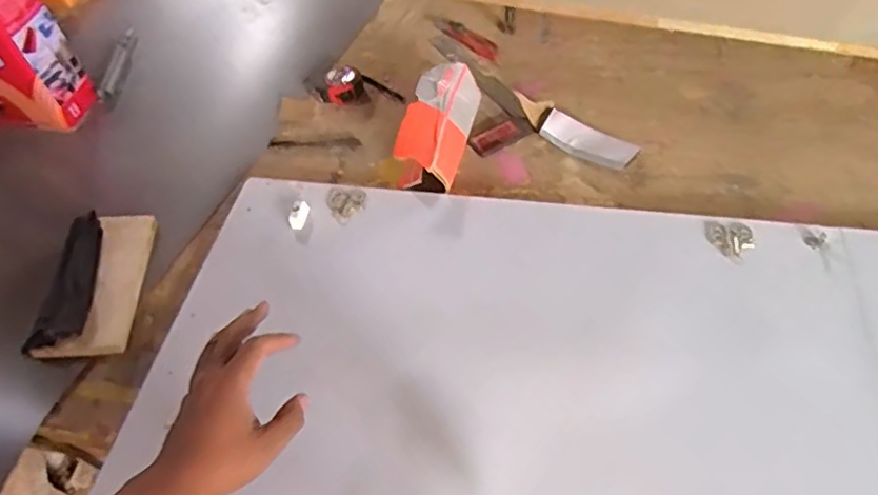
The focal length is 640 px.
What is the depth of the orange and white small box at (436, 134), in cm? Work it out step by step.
Endpoints: (461, 62), (419, 190)
Actual span ~ 19.6 cm
Span in pixels = sqrt((461 - 419)**2 + (190 - 62)**2) = 135 px
Depth = focal length * actual span / span in pixels = 640 * 19.6 / 135 = 92.9 cm
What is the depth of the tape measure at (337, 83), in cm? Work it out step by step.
Endpoints: (315, 89), (365, 89)
Actual span ~ 8.3 cm
Span in pixels = 365 - 315 = 50 px
Depth = focal length * actual span / span in pixels = 640 * 8.3 / 50 = 106.2 cm
